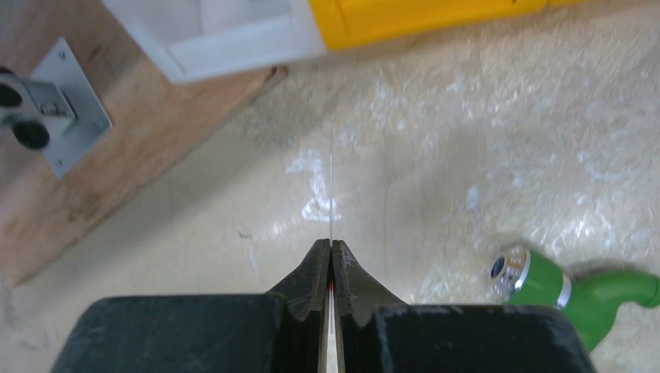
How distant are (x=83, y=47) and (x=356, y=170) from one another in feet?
0.927

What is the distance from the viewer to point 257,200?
286mm

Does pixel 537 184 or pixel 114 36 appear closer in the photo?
pixel 537 184

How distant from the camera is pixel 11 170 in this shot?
1.209 feet

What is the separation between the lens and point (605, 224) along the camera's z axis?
206mm

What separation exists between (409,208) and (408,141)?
48 mm

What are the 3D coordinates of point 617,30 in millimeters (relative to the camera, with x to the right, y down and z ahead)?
(161, -92, 191)

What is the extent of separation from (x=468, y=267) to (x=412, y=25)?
6.40 inches

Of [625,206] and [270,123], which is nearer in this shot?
[625,206]

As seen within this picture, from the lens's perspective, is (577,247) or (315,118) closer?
(577,247)

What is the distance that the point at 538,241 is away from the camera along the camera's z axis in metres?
0.219

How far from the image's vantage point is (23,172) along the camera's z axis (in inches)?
14.25

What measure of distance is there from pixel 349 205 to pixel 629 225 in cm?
17.7

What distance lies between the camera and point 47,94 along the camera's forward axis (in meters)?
0.306

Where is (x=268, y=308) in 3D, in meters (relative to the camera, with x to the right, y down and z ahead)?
(-0.007, 0.011, 0.032)

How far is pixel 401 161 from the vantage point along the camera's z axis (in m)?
0.242

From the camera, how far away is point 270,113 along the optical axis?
0.887 feet

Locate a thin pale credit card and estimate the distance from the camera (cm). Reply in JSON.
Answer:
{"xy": [331, 194], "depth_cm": 26.3}
